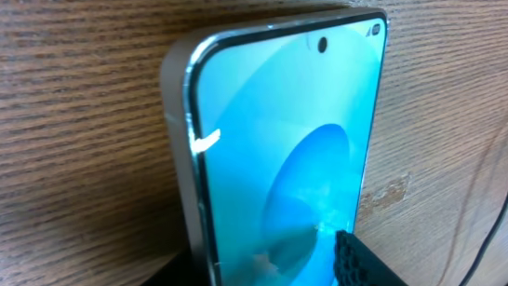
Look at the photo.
in-plane offset from the gripper's centerline to the phone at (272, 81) (centimetres; positive means right and up): [0, 6]
the phone observed depth (centimetres): 6
